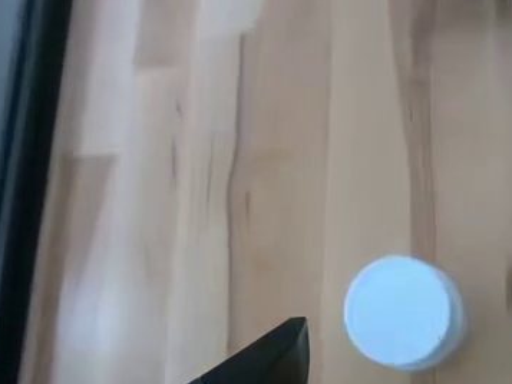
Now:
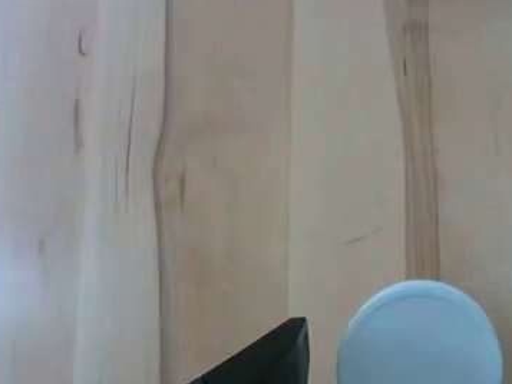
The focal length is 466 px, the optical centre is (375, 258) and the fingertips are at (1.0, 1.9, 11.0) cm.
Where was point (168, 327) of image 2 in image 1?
[234, 315]
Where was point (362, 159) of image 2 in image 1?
[378, 182]
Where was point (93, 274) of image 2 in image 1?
[183, 277]
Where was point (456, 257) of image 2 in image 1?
[449, 257]
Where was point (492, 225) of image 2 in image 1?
[477, 232]
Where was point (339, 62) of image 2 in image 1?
[362, 110]
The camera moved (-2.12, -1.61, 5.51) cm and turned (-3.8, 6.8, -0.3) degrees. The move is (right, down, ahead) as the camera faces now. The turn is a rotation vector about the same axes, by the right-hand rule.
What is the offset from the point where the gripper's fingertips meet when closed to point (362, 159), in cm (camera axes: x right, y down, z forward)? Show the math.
Match in image 1: (378, 182)
Lens distortion: small
With the camera's turn undone = (378, 182) rotated by (3.8, -6.8, 0.3) degrees = (323, 149)
Disparity in x = 323 - 362 = -39 px
Pixels from centre = 323 - 375 = -52 px
Depth = (focal length * move right - pixels from centre * move ahead) / disparity = (466 * (-2.12) - (-52) * 5.51) / (-39) = (-987.92 - (-286.52)) / (-39) = -701.4 / (-39) = 18.0 cm
Right of the camera = (x - centre x) * depth / focal length = (362 - 375) * 18.0 / 466 = -0.5 cm
Down from the camera = (y - centre y) * depth / focal length = (159 - 258) * 18.0 / 466 = -3.8 cm
From the fingertips = (right, down, depth) - fingertips = (-0.5, -3.8, 18.0) - (1.0, 1.9, 11.0) = (-1.5, -5.7, 7.0) cm
Between the fingers? no
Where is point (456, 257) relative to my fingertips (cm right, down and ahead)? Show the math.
Match in image 1: (449, 257)
Lens distortion: small
With the camera's turn undone = (449, 257) rotated by (3.8, -6.8, 0.3) degrees = (393, 226)
Disparity in x = 393 - 456 = -63 px
Pixels from centre = 393 - 375 = 18 px
Depth = (focal length * move right - pixels from centre * move ahead) / disparity = (466 * (-2.12) - 18 * 5.51) / (-63) = (-987.92 - 99.18) / (-63) = -1087.1 / (-63) = 17.3 cm
Right of the camera = (x - centre x) * depth / focal length = (456 - 375) * 17.3 / 466 = 3.0 cm
Down from the camera = (y - centre y) * depth / focal length = (257 - 258) * 17.3 / 466 = 0.0 cm
From the fingertips = (right, down, depth) - fingertips = (3.0, 0.0, 17.3) - (1.0, 1.9, 11.0) = (2.0, -1.9, 6.3) cm
Between the fingers? no
